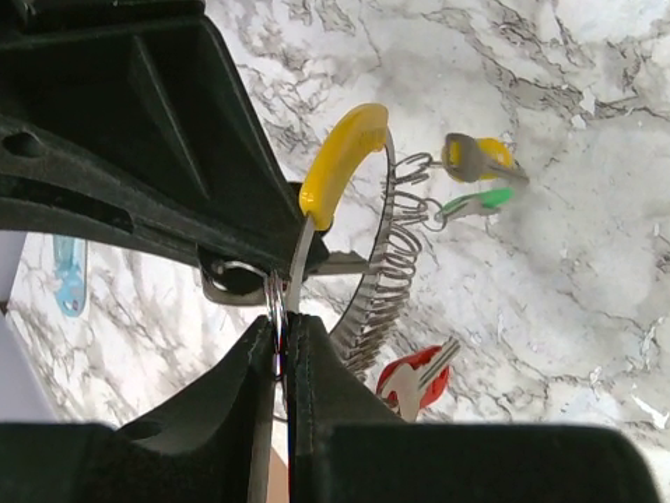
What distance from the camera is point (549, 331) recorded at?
0.31 meters

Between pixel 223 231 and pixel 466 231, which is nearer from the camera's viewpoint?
pixel 223 231

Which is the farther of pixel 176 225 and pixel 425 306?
pixel 425 306

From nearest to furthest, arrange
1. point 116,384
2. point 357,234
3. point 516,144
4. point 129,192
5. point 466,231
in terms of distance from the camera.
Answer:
point 129,192
point 516,144
point 466,231
point 357,234
point 116,384

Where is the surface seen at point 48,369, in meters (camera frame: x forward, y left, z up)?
(0.702, 0.379, -0.156)

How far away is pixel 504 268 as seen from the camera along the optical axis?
32.0 cm

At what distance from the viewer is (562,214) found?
299 mm

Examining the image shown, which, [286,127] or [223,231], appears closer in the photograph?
[223,231]

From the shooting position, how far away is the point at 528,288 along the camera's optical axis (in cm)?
31.3

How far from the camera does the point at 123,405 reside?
23.30 inches

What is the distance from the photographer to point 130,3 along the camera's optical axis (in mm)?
142

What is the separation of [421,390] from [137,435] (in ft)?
0.47

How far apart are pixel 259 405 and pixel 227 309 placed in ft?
1.30

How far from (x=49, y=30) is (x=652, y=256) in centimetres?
27.4

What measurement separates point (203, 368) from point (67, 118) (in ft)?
1.28

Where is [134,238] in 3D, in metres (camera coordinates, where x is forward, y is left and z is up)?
(0.149, 0.055, 0.004)

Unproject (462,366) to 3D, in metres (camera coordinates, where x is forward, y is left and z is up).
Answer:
(0.341, -0.078, -0.071)

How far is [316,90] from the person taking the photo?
0.40 meters

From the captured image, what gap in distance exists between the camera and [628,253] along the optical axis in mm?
281

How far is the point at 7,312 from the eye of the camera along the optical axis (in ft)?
2.64

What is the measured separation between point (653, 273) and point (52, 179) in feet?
0.88

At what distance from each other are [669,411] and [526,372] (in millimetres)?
71

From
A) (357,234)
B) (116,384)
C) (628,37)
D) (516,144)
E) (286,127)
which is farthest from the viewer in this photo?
(116,384)
